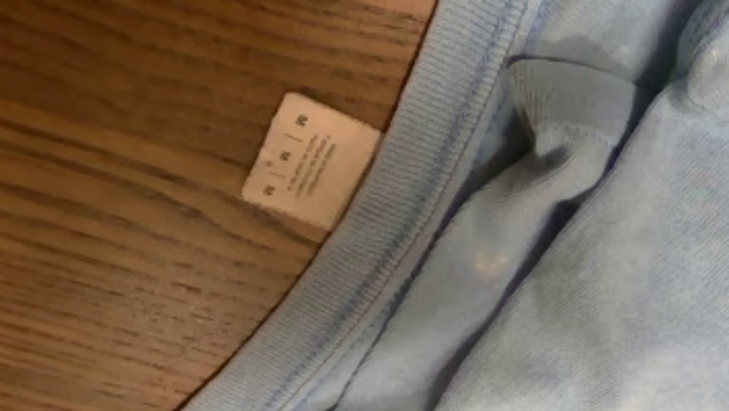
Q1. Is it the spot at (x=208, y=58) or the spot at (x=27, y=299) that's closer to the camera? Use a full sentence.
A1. Of the spot at (x=208, y=58) and the spot at (x=27, y=299), the one in front from the camera's view is the spot at (x=208, y=58).

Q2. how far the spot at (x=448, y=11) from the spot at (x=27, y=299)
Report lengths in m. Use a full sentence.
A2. Going straight from the spot at (x=448, y=11) to the spot at (x=27, y=299) covers 0.120 m.

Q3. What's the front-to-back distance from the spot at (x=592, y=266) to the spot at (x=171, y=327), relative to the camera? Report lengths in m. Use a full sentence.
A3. From the camera, the spot at (x=171, y=327) is more distant than the spot at (x=592, y=266) by 0.025 m.

